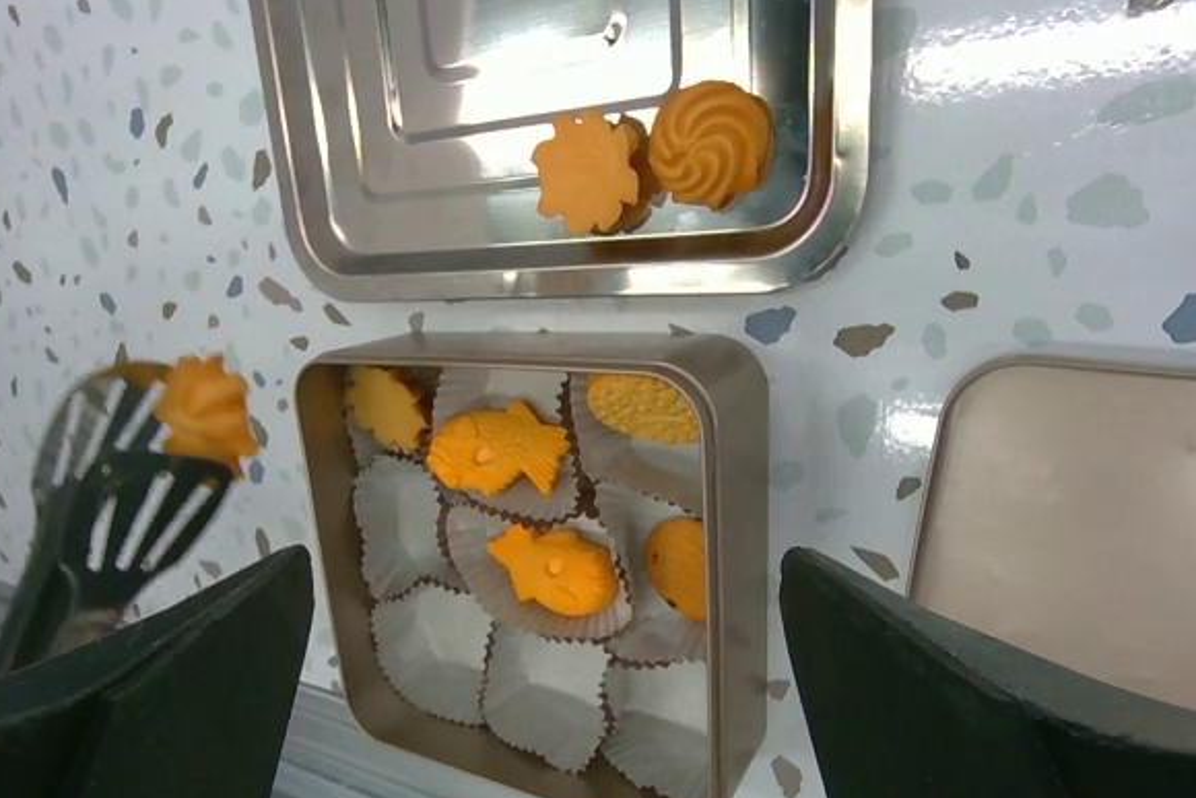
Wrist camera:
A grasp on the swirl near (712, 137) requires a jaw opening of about 4 centimetres.
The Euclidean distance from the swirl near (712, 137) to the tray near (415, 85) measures 14 centimetres.
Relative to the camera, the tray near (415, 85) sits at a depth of 33 centimetres.
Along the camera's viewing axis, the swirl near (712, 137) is 27 centimetres out.
